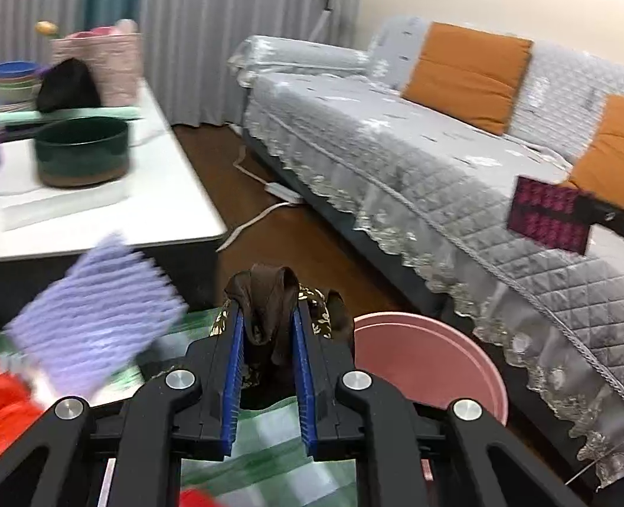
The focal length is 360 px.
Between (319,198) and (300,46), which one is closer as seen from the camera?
(319,198)

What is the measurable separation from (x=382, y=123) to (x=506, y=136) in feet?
1.835

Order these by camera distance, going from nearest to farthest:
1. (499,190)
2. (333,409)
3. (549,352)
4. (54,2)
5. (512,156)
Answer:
(333,409)
(549,352)
(499,190)
(512,156)
(54,2)

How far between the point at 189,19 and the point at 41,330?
204.4 cm

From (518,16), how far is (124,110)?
1.500 meters

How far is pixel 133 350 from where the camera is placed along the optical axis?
261 mm

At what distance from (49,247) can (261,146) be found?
53.03 inches

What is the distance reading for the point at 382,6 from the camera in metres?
1.802

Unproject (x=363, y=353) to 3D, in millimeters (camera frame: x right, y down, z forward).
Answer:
(75, 142, 500)

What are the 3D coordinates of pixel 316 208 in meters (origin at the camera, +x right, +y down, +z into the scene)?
(0.016, -0.149, 1.211)

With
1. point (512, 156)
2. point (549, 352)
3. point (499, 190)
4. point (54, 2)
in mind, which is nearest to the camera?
point (549, 352)

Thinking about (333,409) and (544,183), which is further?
(544,183)

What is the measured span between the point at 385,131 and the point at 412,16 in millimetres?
1281

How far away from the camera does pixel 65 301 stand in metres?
0.242

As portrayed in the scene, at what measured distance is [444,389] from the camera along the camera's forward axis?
49.0 centimetres

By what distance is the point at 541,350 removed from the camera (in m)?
0.558

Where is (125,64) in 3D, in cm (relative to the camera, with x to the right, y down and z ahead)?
(-41.0, -42.0, 65.2)

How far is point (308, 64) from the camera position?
161.6cm

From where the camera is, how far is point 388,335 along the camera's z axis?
0.500 metres

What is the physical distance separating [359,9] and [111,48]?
198.2cm

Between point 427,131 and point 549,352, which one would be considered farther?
point 427,131

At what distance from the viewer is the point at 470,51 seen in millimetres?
1158

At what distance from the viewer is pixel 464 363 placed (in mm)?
465
